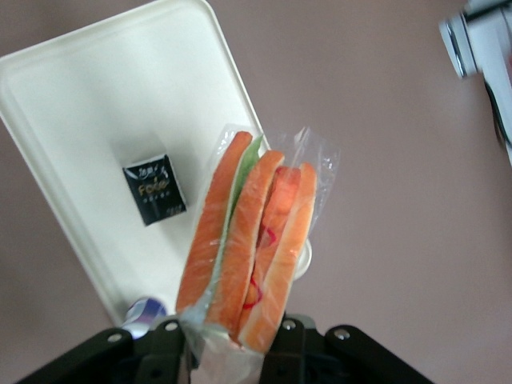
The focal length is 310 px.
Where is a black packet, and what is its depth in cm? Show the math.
Position in the image: (154, 190)
Opposite edges: (145, 163), (164, 219)
Apparent size = sqrt((164 - 145)^2 + (219 - 163)^2) = 59 px
Physical size: about 6.8 cm
Depth = focal length * physical size / apparent size = 310 * 6.8 / 59 = 35.7 cm
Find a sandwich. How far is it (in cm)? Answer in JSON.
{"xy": [252, 236], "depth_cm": 12.9}
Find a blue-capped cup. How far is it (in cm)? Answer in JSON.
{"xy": [144, 310], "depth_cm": 37.4}
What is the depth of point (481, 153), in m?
0.452
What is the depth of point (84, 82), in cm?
35.8
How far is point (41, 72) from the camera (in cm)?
35.0
